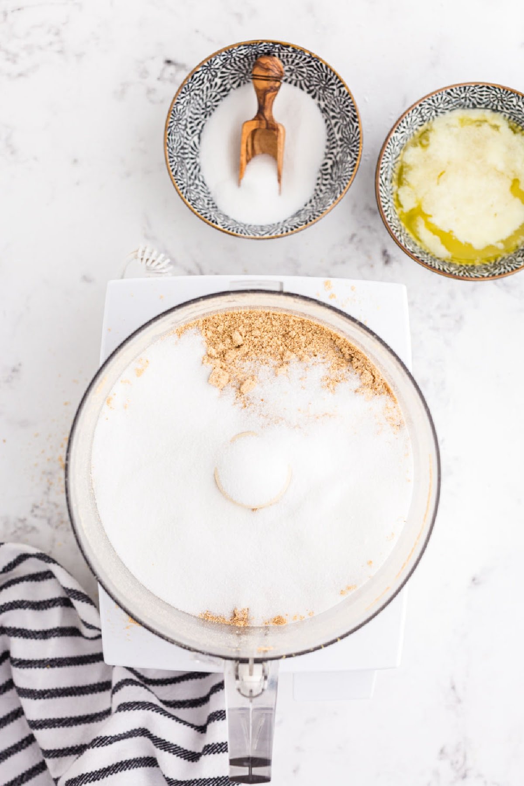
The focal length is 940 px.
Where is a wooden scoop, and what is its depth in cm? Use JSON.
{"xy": [263, 118], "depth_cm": 61.4}
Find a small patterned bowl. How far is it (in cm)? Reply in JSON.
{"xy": [238, 75], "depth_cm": 62.0}
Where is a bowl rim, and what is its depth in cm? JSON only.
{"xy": [284, 294], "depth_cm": 49.0}
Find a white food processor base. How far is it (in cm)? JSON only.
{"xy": [388, 625], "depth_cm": 55.8}
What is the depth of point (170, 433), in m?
0.49
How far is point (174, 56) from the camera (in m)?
0.64
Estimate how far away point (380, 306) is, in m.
0.56
